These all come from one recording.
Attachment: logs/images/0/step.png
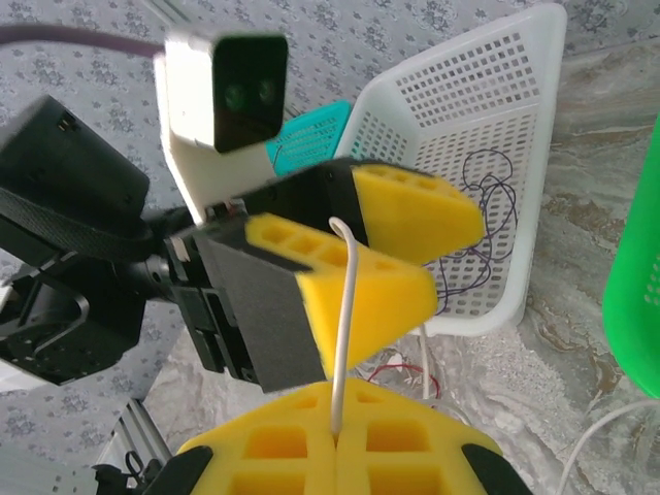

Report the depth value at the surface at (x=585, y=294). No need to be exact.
35 cm
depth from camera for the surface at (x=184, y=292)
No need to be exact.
15 cm
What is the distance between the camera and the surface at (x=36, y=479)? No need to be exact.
43 cm
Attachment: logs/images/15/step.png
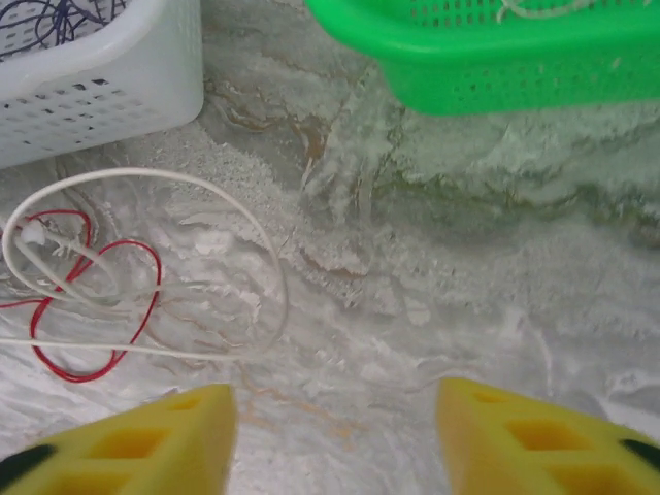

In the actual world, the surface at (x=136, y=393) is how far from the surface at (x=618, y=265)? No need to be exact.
26 cm
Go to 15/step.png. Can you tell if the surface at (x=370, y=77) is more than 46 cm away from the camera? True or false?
False
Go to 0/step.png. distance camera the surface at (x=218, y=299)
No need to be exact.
15 cm
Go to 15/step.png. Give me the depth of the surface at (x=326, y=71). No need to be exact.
26 cm
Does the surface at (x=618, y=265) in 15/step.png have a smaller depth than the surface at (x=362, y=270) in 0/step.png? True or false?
False
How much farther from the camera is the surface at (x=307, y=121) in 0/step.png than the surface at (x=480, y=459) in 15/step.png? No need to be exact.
58 cm
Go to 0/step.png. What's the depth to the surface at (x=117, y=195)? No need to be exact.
19 cm
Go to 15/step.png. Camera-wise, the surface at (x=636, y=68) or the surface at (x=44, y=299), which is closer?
The surface at (x=636, y=68)
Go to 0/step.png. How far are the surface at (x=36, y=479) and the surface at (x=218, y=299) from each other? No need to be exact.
46 cm
